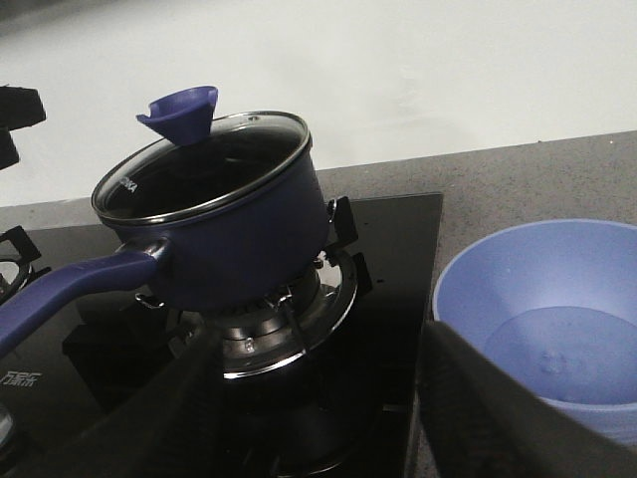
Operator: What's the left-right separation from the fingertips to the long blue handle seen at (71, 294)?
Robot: 12.9 centimeters to the left
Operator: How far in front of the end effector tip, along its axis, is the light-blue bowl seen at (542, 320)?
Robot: around 18.6 centimeters
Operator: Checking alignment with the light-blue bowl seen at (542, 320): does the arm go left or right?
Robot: right
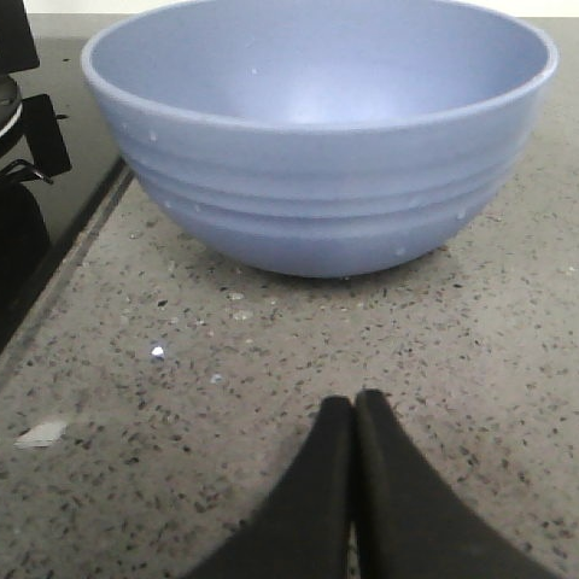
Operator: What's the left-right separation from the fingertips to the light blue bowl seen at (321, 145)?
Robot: 0.8 centimeters to the left
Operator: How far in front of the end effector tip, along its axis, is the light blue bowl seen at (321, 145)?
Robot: around 4.3 centimeters
